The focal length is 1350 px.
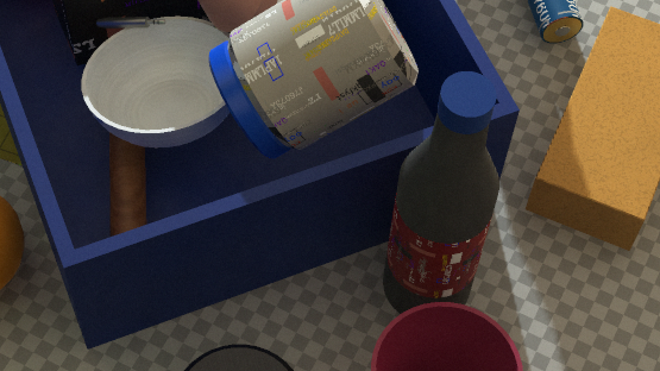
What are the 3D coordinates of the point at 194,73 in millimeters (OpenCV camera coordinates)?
(-97, -81, 970)

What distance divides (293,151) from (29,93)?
0.20 m

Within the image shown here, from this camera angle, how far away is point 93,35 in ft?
3.22

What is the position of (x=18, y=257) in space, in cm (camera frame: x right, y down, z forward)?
(-20.5, 4.7, 88.7)

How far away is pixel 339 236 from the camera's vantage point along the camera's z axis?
0.91 meters

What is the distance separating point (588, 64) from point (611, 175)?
0.09m

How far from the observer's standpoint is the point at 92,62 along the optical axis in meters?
0.94

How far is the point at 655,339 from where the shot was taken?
0.92 metres

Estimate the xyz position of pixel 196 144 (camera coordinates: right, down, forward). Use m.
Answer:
(-0.096, -0.030, 0.975)

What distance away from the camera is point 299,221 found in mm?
865

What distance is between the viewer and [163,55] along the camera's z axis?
97.2cm

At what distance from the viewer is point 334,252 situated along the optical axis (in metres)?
0.93

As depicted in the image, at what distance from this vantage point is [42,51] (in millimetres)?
1011

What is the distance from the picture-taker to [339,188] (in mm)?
849
